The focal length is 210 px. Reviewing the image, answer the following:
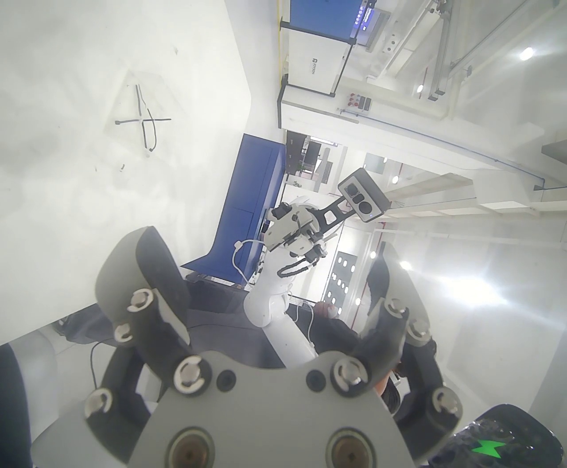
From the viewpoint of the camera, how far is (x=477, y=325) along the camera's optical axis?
4.220 metres

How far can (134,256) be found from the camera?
3.17 inches

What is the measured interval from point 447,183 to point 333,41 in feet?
14.761

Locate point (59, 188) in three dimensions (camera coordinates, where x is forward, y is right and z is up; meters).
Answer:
(0.215, -0.234, 0.049)

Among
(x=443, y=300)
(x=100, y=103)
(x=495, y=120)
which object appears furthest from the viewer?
(x=443, y=300)

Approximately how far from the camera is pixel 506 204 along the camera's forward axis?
3.898m

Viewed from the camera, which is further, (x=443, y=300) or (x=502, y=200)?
(x=443, y=300)

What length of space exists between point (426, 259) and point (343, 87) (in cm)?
494.6

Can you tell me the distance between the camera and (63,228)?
0.233 m

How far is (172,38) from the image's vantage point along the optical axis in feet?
1.002

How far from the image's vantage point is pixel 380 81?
4.668 meters

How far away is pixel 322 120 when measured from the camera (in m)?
4.390

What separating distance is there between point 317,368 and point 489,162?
18.896 ft

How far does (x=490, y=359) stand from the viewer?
149.92 inches

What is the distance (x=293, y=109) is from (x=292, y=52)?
1.010 m

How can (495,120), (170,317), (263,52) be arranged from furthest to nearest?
(495,120) → (263,52) → (170,317)

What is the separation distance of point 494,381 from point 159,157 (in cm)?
618.9

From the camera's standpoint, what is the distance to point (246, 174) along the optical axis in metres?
0.875

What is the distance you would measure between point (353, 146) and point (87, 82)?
5421mm

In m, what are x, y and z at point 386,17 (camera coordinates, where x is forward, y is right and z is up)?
(3.933, 2.241, 4.379)

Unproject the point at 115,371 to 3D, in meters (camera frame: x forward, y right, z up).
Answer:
(0.068, -0.054, -0.047)

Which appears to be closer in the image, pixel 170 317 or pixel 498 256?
pixel 170 317
